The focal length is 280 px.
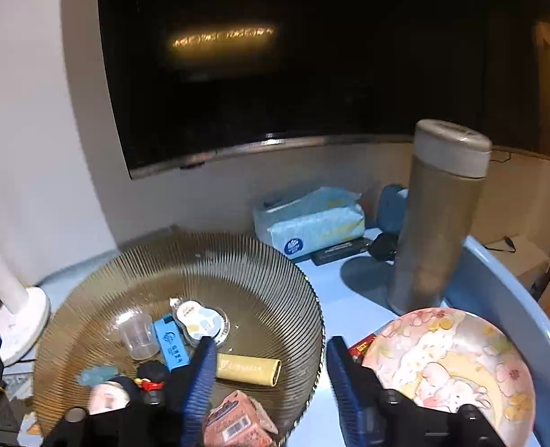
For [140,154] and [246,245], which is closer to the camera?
[140,154]

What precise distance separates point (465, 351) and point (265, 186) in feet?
1.09

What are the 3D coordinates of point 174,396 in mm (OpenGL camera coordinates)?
(-30, -51, -67)

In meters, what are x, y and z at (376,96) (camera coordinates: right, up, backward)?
(0.107, 0.141, -0.262)

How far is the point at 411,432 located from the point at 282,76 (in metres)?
0.27

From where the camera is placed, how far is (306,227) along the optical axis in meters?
0.34

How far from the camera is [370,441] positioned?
5.4cm

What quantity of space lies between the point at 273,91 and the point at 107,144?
0.23 meters

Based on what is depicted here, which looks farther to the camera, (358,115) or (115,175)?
(115,175)

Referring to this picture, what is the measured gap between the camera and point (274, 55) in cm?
22.2

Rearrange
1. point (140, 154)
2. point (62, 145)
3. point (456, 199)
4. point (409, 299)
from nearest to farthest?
point (456, 199)
point (140, 154)
point (409, 299)
point (62, 145)

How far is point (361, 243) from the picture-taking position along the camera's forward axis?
14.59 inches

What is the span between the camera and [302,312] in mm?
226

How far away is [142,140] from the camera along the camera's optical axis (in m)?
0.23

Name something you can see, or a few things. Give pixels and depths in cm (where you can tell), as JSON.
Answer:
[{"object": "ribbed amber glass plate", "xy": [266, 278]}, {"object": "gold lighter", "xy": [248, 370], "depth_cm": 20.3}, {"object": "round clear case", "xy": [201, 322]}, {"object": "blue stick", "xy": [172, 349], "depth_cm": 23.5}, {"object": "pink carton", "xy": [237, 430], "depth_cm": 13.4}]

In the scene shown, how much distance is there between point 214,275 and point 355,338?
0.546 ft

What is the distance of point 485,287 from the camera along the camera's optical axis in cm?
22.1

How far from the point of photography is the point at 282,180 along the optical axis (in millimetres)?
402
